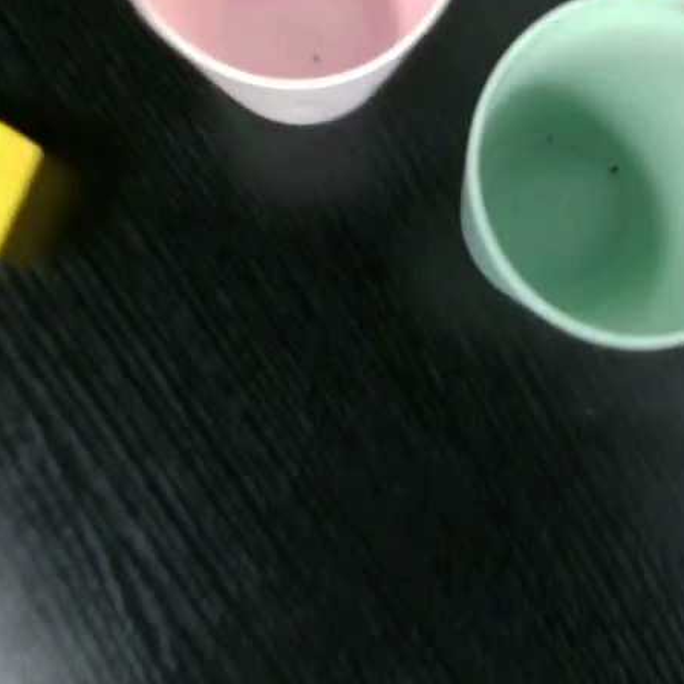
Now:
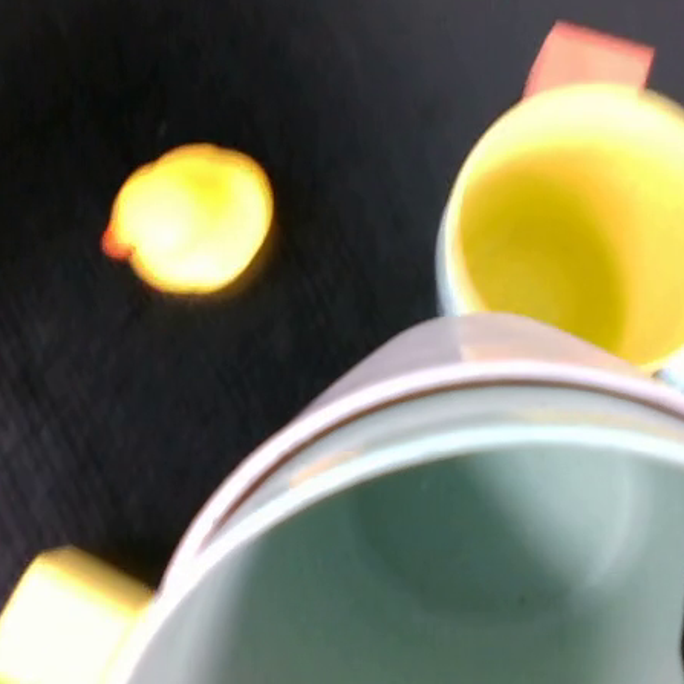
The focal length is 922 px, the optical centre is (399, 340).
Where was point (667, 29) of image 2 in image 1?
out of view
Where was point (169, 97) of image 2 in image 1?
out of view
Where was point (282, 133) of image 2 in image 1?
out of view
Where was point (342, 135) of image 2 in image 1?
out of view
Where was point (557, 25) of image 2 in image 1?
out of view
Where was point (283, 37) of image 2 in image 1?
out of view
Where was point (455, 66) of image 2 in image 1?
out of view
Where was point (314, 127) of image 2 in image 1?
out of view
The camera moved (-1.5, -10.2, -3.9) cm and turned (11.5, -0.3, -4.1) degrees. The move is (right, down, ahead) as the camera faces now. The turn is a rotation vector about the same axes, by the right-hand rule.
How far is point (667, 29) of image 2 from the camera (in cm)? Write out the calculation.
Match in image 1: out of view, so can't triangulate
Estimated depth ≈ 37.5 cm
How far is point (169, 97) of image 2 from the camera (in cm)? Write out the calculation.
Match in image 1: out of view, so can't triangulate
Estimated depth ≈ 35.1 cm
